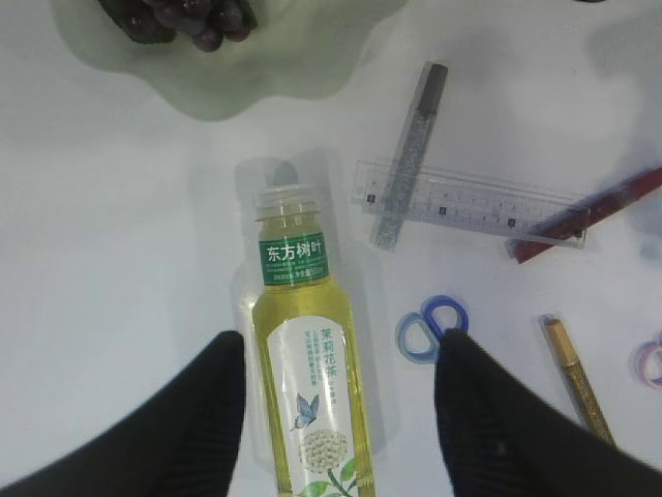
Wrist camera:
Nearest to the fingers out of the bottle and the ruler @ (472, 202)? The bottle
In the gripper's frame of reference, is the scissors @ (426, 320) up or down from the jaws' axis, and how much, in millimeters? 114mm down
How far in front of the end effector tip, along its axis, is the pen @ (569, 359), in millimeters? Approx. 207mm
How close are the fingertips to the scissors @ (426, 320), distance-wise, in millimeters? Approx. 247mm
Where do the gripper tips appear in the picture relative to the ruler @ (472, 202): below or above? Below
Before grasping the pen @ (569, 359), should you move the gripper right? Yes
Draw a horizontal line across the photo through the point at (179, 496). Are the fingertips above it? Yes
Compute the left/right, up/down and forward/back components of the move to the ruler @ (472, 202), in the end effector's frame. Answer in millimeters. 96mm right, 37mm down, 243mm forward
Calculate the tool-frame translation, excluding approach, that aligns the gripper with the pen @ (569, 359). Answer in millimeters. 165mm right, 143mm down
